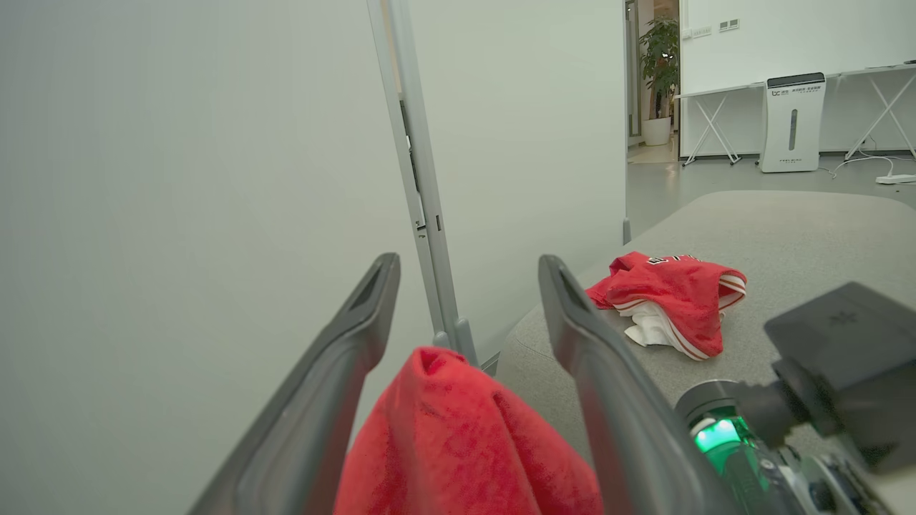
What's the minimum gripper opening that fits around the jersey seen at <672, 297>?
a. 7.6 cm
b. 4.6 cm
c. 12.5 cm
c. 12.5 cm

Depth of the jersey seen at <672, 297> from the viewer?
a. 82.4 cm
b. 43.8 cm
b. 43.8 cm

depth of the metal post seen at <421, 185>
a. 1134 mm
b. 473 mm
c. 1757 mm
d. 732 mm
d. 732 mm

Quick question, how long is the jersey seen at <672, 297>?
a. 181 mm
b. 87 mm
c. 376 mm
a. 181 mm

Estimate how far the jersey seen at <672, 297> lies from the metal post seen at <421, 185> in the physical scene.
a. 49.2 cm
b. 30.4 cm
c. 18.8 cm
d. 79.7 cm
a. 49.2 cm

